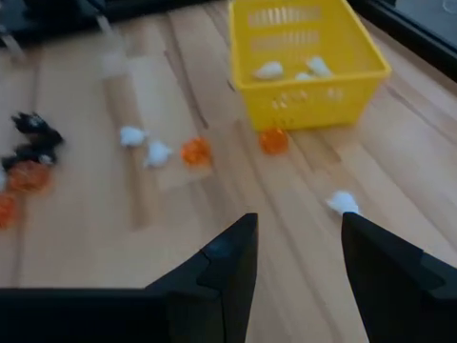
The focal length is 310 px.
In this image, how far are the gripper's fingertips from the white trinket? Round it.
Approximately 4 in
